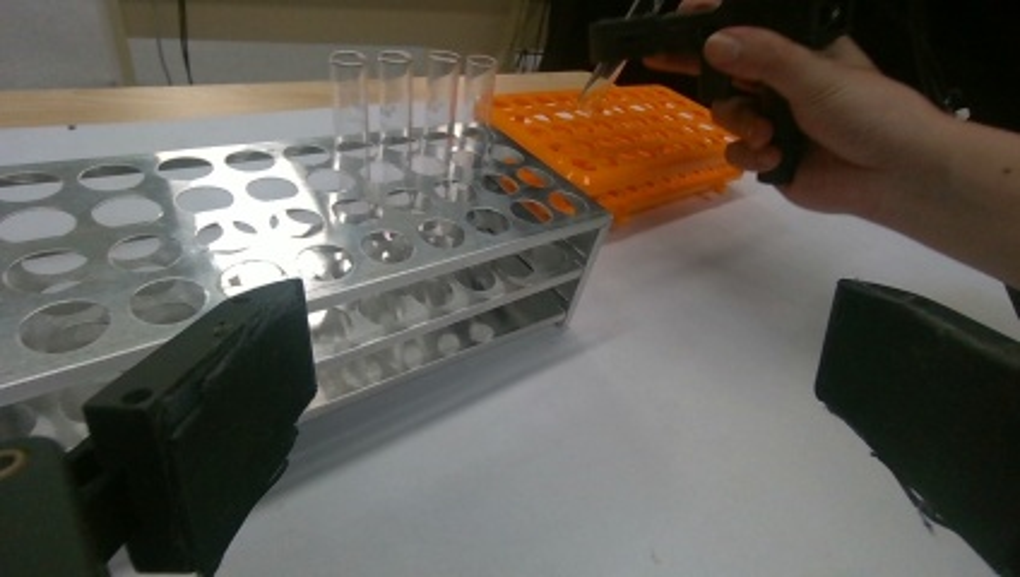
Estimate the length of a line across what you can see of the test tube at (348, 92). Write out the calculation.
True size ~ 4.2 cm
Edge pixels: (348, 51), (348, 152)
Size in pixels = 152 - 51 = 101 px
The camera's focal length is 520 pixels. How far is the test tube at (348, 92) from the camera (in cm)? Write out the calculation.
Depth = focal length * true size / size in pixels = 520 * 4.2 / 101 = 21.6 cm
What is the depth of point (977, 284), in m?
0.445
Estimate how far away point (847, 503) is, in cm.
24.1
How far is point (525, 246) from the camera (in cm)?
21.7
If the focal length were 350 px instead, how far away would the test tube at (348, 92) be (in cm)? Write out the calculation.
Depth = focal length * true size / size in pixels = 350 * 4.2 / 101 = 14.6 cm
